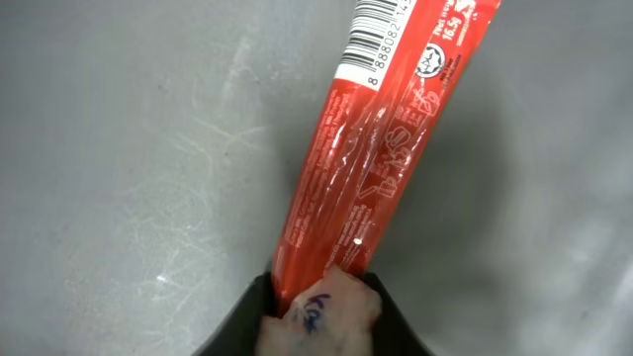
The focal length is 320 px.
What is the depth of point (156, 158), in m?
0.092
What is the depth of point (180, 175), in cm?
9.3
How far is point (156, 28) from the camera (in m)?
0.085
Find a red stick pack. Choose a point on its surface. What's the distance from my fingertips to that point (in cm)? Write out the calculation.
Where the fingertips would meet: pixel (313, 292), depth ≈ 9.5 cm
Red stick pack: pixel (413, 38), depth ≈ 7.3 cm
Ahead = object depth − fingertip depth = 7.3 − 9.5 = -2.2 cm
Right of the fingertips ≈ 2.3 cm
Down from the fingertips ≈ -6.6 cm
Straight-line distance = √(ahead² + right² + down²) = √((-2.2)² + 2.3² + (-6.6)²) = 7.3 cm
